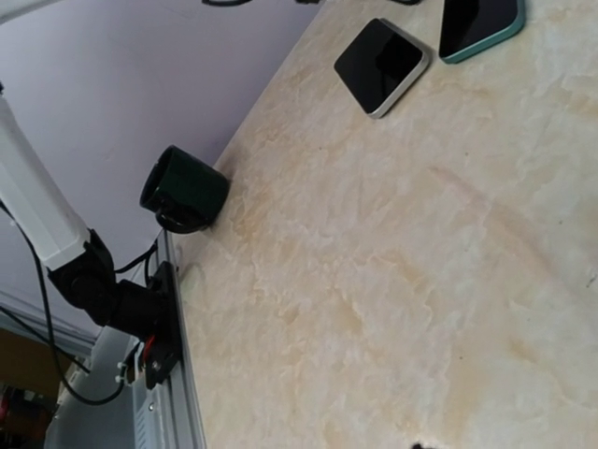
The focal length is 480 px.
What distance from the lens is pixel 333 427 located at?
284mm

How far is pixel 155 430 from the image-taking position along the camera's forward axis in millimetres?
471

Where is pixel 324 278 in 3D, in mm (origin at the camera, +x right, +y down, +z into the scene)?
(23, 41, 361)

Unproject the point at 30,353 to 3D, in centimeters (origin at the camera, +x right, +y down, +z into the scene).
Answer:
(-95.4, 46.3, 155.8)

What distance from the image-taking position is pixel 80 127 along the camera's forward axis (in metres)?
0.663

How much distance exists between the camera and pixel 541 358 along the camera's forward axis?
19.9 centimetres

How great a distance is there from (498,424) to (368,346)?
104mm

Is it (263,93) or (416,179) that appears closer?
(416,179)

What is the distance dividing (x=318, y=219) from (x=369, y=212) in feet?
0.213

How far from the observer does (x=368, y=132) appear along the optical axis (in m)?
0.401

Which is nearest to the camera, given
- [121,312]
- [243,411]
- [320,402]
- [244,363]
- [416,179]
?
[320,402]

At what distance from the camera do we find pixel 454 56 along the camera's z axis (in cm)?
33.3

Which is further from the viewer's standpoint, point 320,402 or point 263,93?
point 263,93

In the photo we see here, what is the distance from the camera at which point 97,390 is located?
0.700 meters

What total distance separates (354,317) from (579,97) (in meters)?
0.195

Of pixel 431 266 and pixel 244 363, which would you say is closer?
pixel 431 266

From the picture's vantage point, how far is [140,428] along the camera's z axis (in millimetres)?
504

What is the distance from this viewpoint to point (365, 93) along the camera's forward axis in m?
0.412

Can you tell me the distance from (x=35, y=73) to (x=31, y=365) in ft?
4.436

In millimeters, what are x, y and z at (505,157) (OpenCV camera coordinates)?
(125, -40, 267)

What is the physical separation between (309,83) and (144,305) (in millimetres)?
331

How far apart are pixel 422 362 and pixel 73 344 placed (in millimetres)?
753

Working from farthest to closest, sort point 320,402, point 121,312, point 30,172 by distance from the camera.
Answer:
point 121,312
point 30,172
point 320,402
